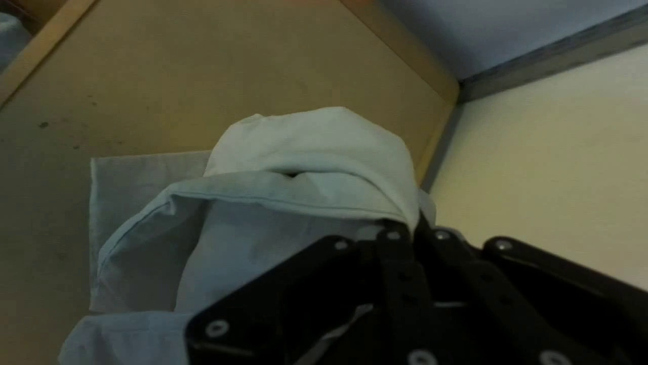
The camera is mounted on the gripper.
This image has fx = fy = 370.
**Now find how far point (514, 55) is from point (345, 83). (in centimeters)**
28.8

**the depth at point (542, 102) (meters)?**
0.502

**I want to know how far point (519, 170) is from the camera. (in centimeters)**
47.2

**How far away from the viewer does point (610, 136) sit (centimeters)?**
39.8

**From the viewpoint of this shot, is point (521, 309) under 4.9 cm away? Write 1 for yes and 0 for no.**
0

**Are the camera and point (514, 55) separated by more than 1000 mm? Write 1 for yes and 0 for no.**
0

